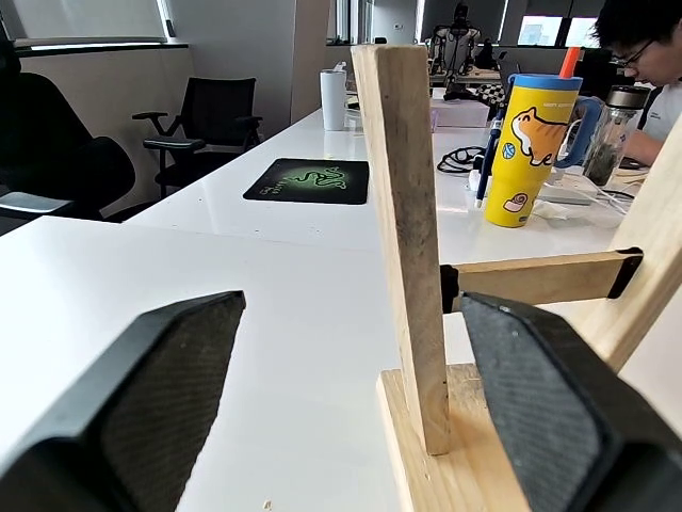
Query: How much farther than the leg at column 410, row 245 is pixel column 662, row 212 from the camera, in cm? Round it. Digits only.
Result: 3
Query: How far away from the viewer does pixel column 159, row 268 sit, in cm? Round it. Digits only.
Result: 43
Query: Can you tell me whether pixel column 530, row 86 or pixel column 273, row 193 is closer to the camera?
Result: pixel column 530, row 86
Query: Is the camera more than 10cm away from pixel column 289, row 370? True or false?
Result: true
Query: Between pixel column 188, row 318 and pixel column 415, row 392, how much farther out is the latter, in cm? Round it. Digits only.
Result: 10
